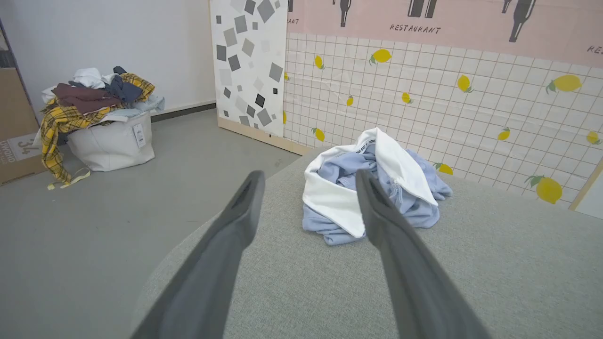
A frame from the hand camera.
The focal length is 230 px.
The camera is separated from the light blue polo shirt at 419,202 by 0.32 m.
As the crow flies, the spot at 407,157 to the light blue polo shirt at 419,202 is 0.07 m.
The distance from the spot at 64,154 to the spot at 286,289 is 1.68 m.
